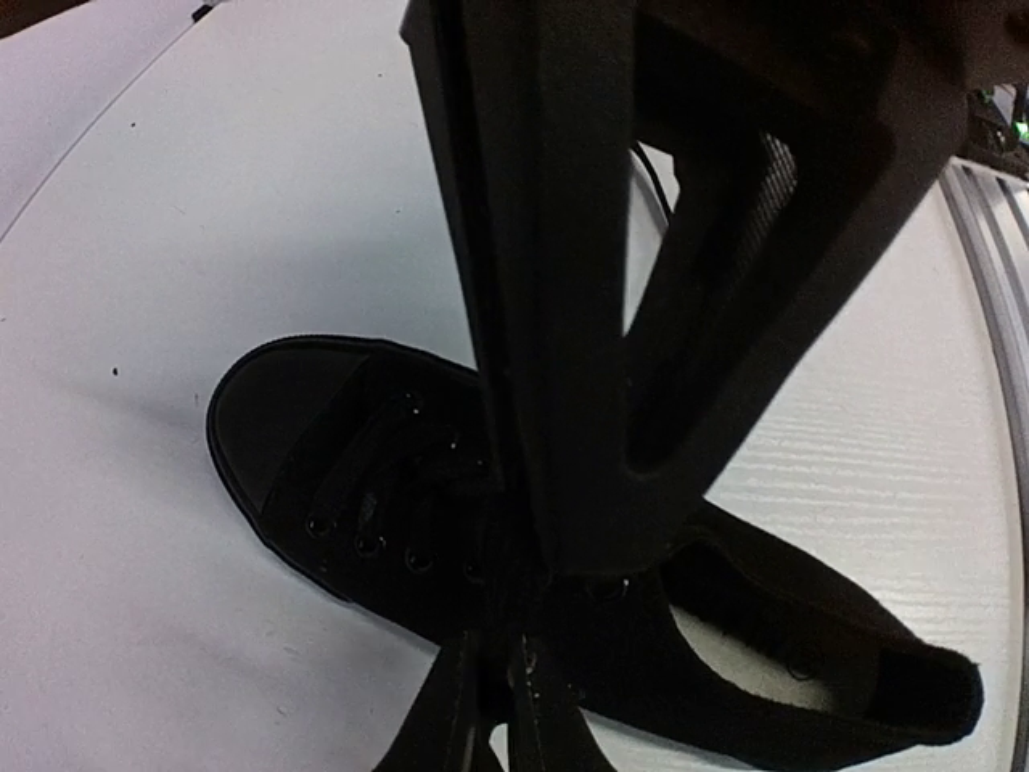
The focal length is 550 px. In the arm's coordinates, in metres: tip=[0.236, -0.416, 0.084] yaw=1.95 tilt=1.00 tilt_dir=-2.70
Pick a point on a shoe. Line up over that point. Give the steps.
Shoe: at (348, 443)
Going straight down, the gripper lands at: (525, 663)
Offset right in the picture: about -0.049 m
Offset up in the picture: about 0.059 m
Picture right, in the arm's axes = (cos(yaw), sin(yaw)) = (cos(1.95), sin(1.95)) = (-0.370, 0.929)
Picture up, in the arm's axes = (-sin(yaw), cos(yaw)) = (-0.929, -0.370)
Move = offset right * picture right + offset up * picture up = -0.049 * (-0.370, 0.929) + 0.059 * (-0.929, -0.370) = (-0.037, -0.067) m
Target = tip + move = (0.236, -0.416) + (-0.037, -0.067) = (0.199, -0.483) m
Distance to move = sqrt((-0.037)^2 + (-0.067)^2) = 0.077 m
Lined up to begin with (within 0.02 m)? 0.077 >= 0.02, so no
